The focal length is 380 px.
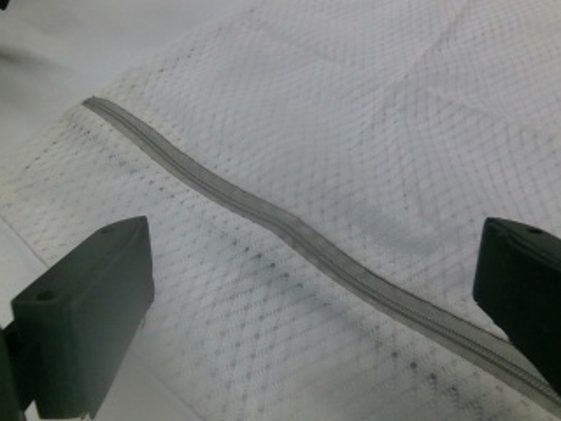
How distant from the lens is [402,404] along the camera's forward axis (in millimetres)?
128

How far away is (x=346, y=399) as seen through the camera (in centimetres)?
12.9

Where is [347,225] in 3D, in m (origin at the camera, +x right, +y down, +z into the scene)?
(0.030, 0.007, 0.168)

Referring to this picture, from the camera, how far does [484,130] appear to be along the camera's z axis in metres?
0.198

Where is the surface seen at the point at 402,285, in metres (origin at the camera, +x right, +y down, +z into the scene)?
(0.049, 0.030, 0.152)

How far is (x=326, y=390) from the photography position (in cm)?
13.1

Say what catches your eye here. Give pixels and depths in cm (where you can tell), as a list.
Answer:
- zipper (302, 237): 16.4 cm
- mesh (328, 334)

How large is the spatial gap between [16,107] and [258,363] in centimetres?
20.4

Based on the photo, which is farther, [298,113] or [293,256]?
[298,113]

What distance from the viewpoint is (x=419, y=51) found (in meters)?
0.240

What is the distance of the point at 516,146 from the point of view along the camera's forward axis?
0.627 feet

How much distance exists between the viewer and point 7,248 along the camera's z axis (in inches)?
6.56

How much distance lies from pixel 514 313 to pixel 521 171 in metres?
0.125

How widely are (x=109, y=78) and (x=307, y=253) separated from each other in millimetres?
169

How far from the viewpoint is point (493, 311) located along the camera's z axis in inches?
3.57

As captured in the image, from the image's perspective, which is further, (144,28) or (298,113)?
(144,28)

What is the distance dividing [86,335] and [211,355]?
79mm

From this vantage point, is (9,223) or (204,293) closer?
(204,293)
